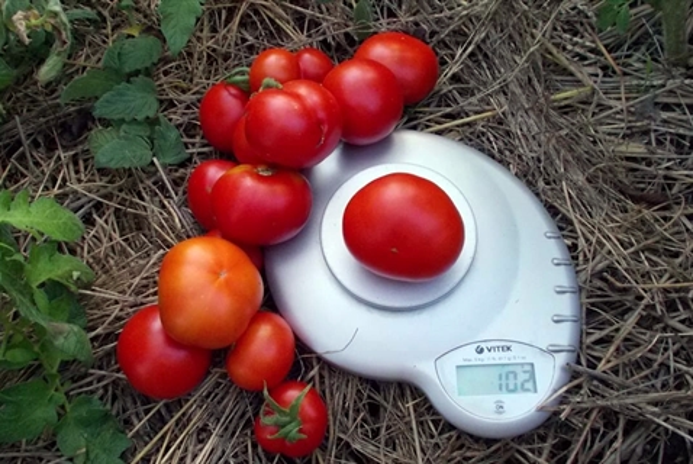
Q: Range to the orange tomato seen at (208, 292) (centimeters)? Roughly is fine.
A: 64
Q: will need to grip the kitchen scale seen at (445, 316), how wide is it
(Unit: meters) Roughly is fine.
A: 0.18
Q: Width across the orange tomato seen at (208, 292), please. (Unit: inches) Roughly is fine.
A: 2
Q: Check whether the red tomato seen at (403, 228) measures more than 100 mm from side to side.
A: no
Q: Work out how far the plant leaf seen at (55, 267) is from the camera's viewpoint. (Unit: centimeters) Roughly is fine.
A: 66
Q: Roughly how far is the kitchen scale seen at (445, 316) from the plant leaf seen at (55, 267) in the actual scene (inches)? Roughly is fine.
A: 8
